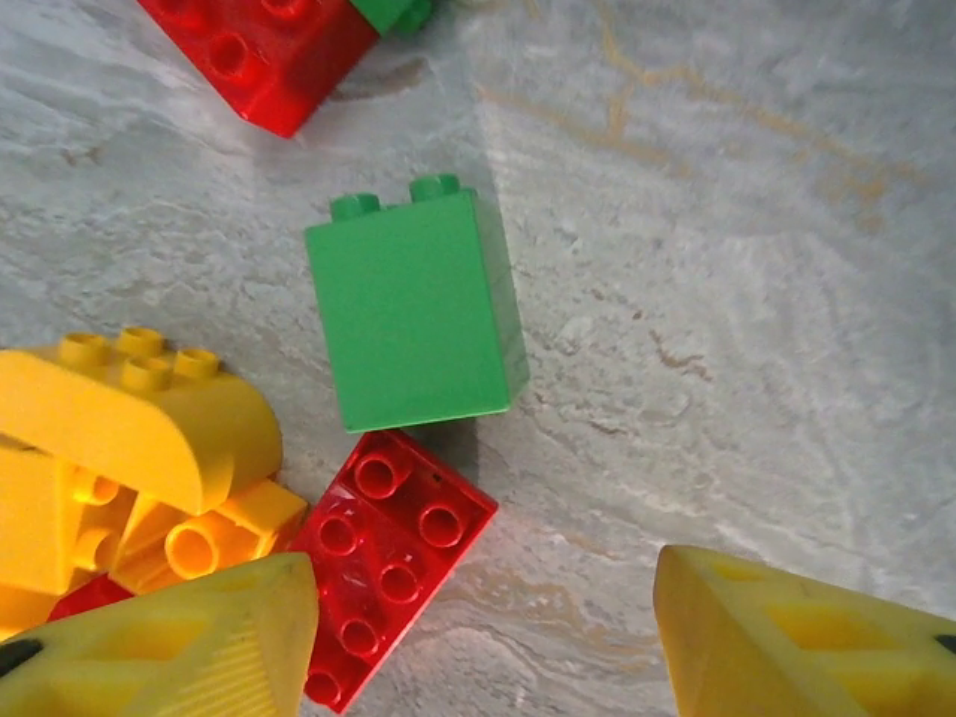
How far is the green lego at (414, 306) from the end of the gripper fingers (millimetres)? Roughly 47 millimetres
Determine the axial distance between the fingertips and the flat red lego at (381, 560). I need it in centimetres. Roughly 2.4 centimetres
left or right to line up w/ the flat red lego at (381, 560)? Left
